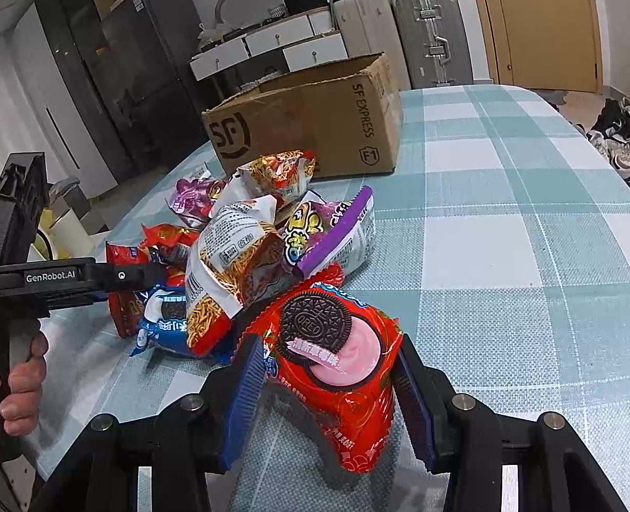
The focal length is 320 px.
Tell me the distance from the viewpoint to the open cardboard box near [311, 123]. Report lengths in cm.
approx. 30.2 centimetres
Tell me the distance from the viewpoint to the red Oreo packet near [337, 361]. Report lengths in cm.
approx. 10.1 centimetres
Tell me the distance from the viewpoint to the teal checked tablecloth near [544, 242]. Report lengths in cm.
approx. 17.8 centimetres
